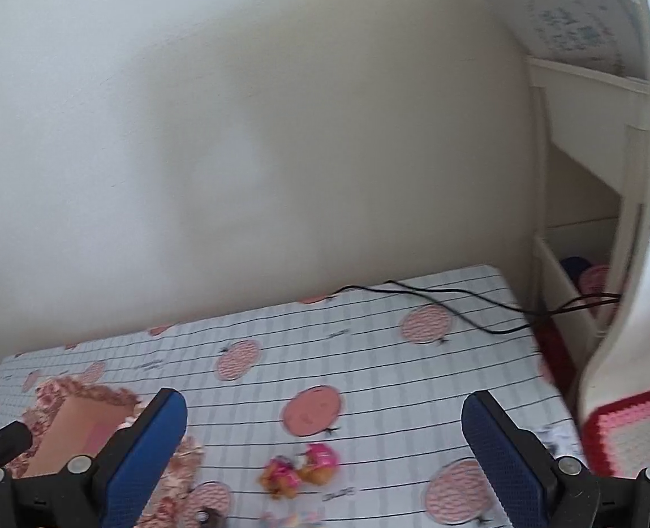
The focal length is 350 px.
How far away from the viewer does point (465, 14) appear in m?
0.324

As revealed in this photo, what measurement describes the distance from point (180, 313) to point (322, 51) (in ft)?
1.671

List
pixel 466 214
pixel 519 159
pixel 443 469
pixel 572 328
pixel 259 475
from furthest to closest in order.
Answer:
pixel 466 214
pixel 519 159
pixel 572 328
pixel 259 475
pixel 443 469

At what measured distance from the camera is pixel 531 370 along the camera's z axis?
318 mm

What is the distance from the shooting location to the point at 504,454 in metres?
0.072

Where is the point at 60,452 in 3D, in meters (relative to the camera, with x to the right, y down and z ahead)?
(-0.377, 0.258, 0.334)

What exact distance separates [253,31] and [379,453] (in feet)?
1.626

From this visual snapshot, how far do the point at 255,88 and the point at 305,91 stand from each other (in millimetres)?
64

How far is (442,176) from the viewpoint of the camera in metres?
0.452

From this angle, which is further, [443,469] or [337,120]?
[337,120]

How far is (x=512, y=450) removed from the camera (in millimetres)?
69

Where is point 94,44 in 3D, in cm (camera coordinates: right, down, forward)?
(-32.8, -32.8, 34.8)

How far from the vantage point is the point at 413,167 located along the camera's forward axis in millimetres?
450

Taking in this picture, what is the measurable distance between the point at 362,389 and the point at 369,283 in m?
0.220

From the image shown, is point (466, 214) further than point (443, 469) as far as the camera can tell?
Yes

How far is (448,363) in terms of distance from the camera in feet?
1.190

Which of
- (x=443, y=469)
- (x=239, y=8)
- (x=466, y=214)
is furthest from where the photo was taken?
(x=466, y=214)

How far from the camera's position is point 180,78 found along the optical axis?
0.389 m

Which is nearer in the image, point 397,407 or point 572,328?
point 397,407

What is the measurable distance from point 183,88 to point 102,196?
0.236 meters

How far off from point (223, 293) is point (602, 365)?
55.6 centimetres

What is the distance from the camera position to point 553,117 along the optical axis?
13.37 inches

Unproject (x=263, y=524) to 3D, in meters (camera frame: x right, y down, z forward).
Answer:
(-0.059, 0.247, 0.262)
